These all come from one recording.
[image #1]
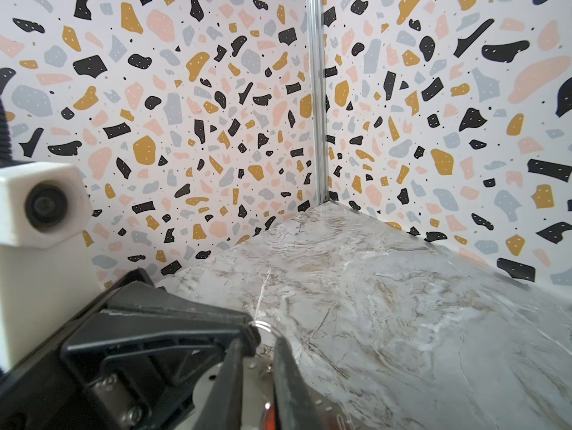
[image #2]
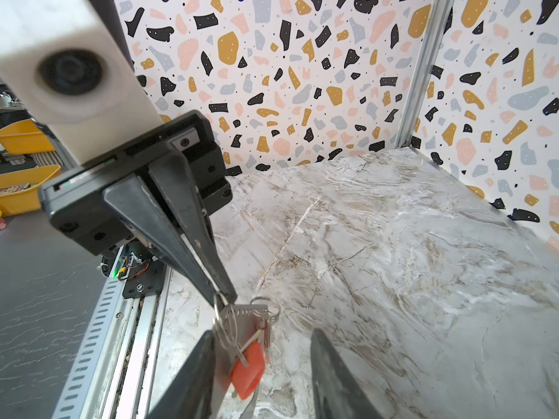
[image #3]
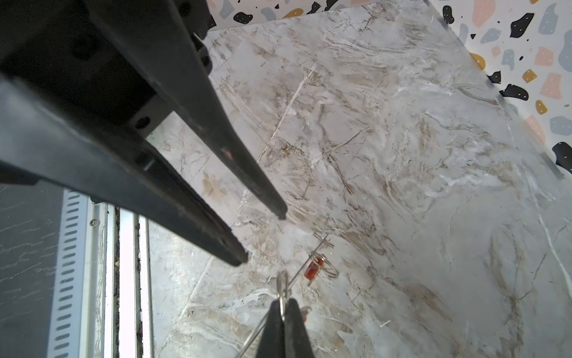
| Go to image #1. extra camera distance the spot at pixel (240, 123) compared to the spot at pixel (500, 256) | 13.1 centimeters |
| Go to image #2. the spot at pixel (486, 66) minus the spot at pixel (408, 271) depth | 11.4 centimeters |
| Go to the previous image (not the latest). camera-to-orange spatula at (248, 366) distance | 10.8 centimeters |
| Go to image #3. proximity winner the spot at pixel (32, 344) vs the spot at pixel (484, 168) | the spot at pixel (32, 344) |
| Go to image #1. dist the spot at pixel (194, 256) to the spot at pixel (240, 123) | 40.3 centimeters |
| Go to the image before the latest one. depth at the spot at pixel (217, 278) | 11.2 centimeters |
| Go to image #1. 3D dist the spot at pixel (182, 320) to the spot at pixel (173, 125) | 60.6 centimeters |
